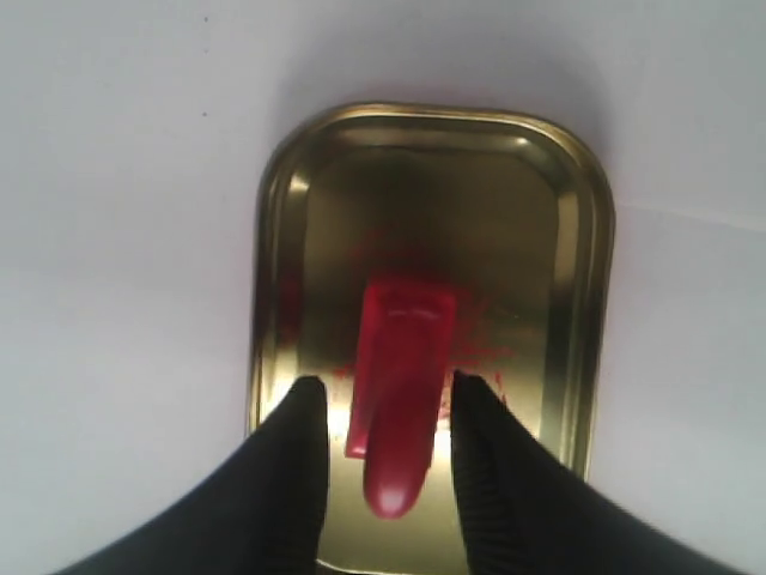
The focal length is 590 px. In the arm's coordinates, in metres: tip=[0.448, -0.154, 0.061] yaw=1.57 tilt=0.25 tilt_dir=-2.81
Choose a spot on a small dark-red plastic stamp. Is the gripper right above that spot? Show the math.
Small dark-red plastic stamp: at (402, 359)
Going straight down, the gripper lands at: (389, 417)
Error right in the picture ≈ 0.002 m
Error up in the picture ≈ 0.010 m
Picture right, in the arm's axes = (cos(yaw), sin(yaw)) = (cos(1.57), sin(1.57)) = (0.001, 1.000)
Picture up, in the arm's axes = (-sin(yaw), cos(yaw)) = (-1.000, 0.001)
Move = error right × picture right + error up × picture up = 0.002 × (0.001, 1.000) + 0.010 × (-1.000, 0.001) = (-0.010, 0.002) m
New position = tip + move = (0.448, -0.154) + (-0.010, 0.002) = (0.438, -0.152) m
Distance to move = √((-0.010)² + 0.002²) = 0.010 m
Lined up (within 0.02 m)? 0.010 < 0.02, so yes
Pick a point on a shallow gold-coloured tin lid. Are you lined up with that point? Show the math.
Shallow gold-coloured tin lid: at (591, 238)
Going straight down, the gripper lands at: (389, 417)
Error right in the picture ≈ 0.049 m
Error up in the picture ≈ 0.034 m
Picture right, in the arm's axes = (cos(yaw), sin(yaw)) = (cos(1.57), sin(1.57)) = (0.001, 1.000)
Picture up, in the arm's axes = (-sin(yaw), cos(yaw)) = (-1.000, 0.001)
Move = error right × picture right + error up × picture up = 0.049 × (0.001, 1.000) + 0.034 × (-1.000, 0.001) = (-0.034, 0.049) m
New position = tip + move = (0.448, -0.154) + (-0.034, 0.049) = (0.414, -0.105) m
Distance to move = √((-0.034)² + 0.049²) = 0.060 m
Lined up (within 0.02 m)? 0.060 ≥ 0.02, so no
